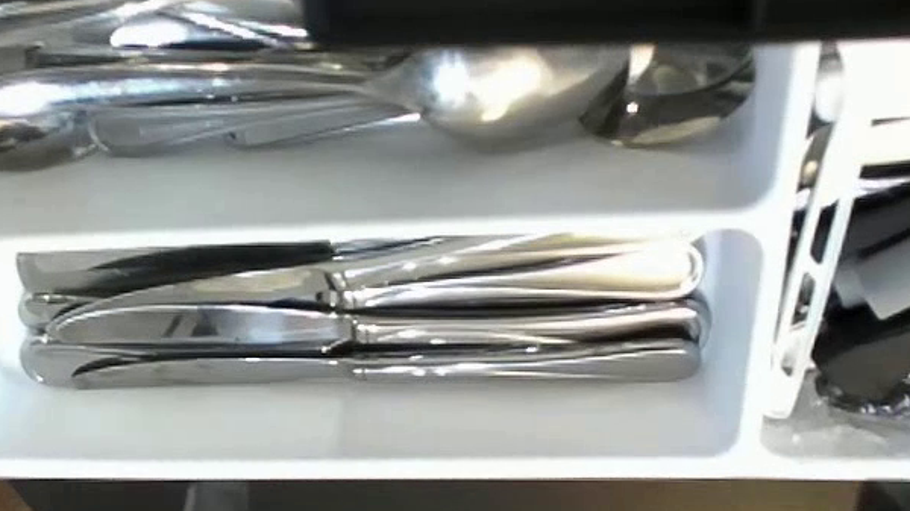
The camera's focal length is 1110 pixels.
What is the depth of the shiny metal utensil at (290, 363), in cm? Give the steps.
Physical size ~ 24.0 cm
Endpoints: (21, 362), (699, 366)
Apparent size = sqrt((699 - 21)**2 + (366 - 362)**2) = 678 px
Distance = focal length * physical size / apparent size = 1110 * 24.0 / 678 = 39.3 cm
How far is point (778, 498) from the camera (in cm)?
42.3
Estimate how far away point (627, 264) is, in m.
0.35
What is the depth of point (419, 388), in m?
0.39
